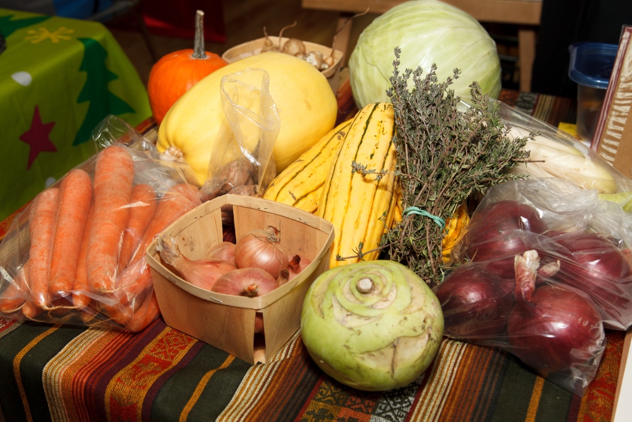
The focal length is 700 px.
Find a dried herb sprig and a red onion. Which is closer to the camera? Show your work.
Dried herb sprig: pixel (443, 159), depth ≈ 65.3 cm
Red onion: pixel (551, 322), depth ≈ 56.4 cm
Depths: 56.4 < 65.3
Answer: red onion
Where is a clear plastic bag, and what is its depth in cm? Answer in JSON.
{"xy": [244, 137], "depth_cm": 75.3}
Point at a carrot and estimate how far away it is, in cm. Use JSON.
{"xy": [108, 215], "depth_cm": 66.2}
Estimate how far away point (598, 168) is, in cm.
73.2
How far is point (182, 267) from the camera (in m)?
0.587
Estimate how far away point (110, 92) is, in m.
1.223
